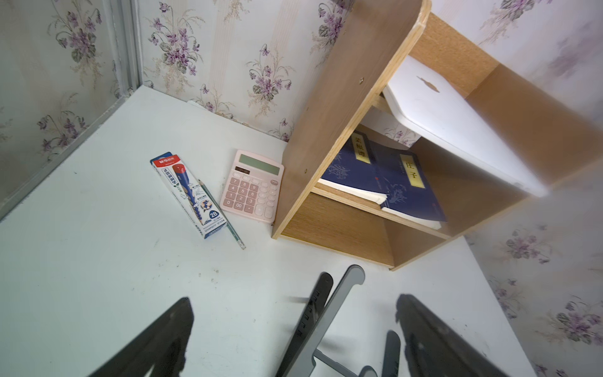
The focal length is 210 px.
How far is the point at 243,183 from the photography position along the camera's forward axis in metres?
0.472

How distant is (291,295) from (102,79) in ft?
2.013

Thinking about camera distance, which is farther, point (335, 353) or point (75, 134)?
point (75, 134)

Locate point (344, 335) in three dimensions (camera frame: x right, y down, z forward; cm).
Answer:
(8.6, 25.9, 39.1)

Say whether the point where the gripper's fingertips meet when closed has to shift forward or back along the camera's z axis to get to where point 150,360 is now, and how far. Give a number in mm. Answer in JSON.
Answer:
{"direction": "back", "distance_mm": 27}

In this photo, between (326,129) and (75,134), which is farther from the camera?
(75,134)

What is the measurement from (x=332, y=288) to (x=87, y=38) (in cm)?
67.9

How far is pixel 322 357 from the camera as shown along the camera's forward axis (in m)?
0.302

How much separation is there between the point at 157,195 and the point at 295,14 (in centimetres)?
46.6

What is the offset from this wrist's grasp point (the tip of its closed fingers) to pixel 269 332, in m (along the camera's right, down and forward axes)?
(-0.047, 0.174, 0.251)

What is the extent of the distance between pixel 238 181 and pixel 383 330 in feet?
1.378

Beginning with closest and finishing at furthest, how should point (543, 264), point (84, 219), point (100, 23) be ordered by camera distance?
point (84, 219), point (100, 23), point (543, 264)

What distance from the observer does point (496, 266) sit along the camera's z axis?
29.08 inches

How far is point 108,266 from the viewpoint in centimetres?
31.1

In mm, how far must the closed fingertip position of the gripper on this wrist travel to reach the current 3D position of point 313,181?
236

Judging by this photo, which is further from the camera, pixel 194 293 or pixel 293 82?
pixel 293 82

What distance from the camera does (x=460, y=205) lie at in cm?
40.9

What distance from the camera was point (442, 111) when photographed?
0.268 metres

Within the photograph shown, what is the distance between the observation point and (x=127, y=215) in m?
0.360

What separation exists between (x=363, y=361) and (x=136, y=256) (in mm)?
421

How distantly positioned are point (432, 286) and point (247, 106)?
0.690 metres

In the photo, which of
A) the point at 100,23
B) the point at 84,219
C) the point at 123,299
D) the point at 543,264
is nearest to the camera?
the point at 123,299

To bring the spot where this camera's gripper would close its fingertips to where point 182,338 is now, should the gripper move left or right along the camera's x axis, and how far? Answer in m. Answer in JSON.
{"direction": "left", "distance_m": 0.048}

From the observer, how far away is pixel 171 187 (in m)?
0.407

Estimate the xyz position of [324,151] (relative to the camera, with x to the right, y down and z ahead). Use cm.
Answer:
(3.8, -4.5, 30.0)

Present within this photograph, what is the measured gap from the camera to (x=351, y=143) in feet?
1.424

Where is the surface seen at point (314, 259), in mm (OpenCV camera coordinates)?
(36, 150, 458)
